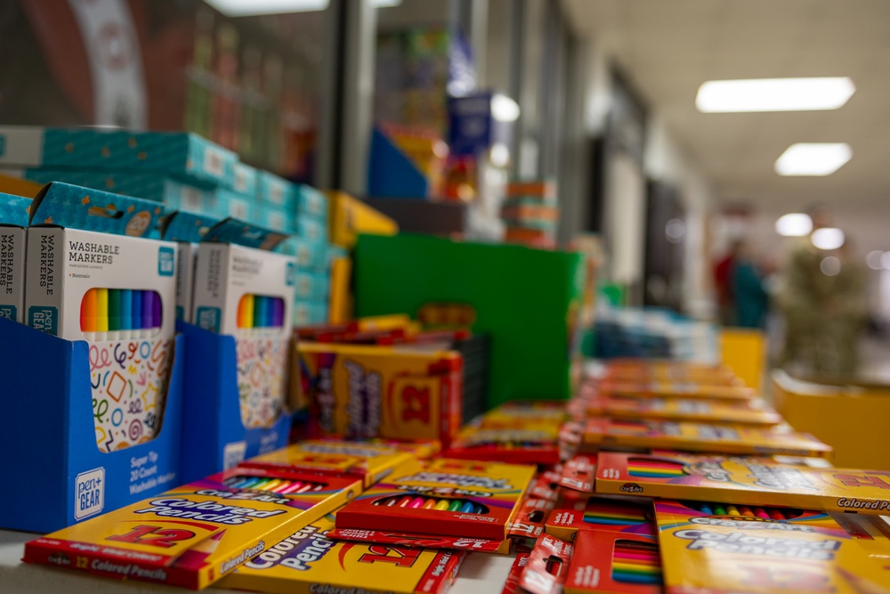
Operator: Which object, the red and yellow packaging at (699, 437) or the washable markers box at (108, 300), has more distance to the camera? Answer in a sentence.
Robot: Comparing the red and yellow packaging at (699, 437) with the washable markers box at (108, 300), the object at greater depth is the red and yellow packaging.
Operator: How wide is the blue box at (217, 408) where the fingers would close on it? [mm] Answer in a sentence.
Robot: The breadth of the blue box at (217, 408) is about 97 mm.
Operator: So how long's the washable markers box at (108, 300)? [mm] Answer in a sentence.
Robot: Judging from the image, the washable markers box at (108, 300) is about 159 mm long.
